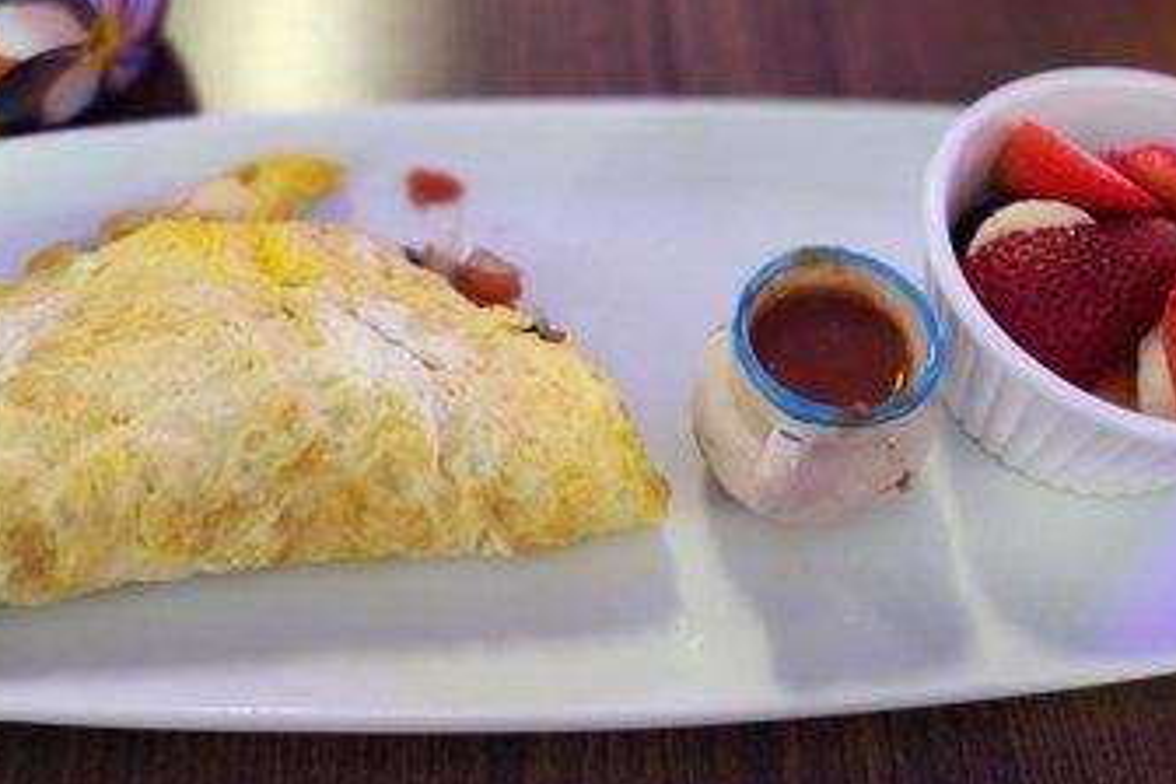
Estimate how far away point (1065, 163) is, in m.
0.309
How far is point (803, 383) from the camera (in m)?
0.288
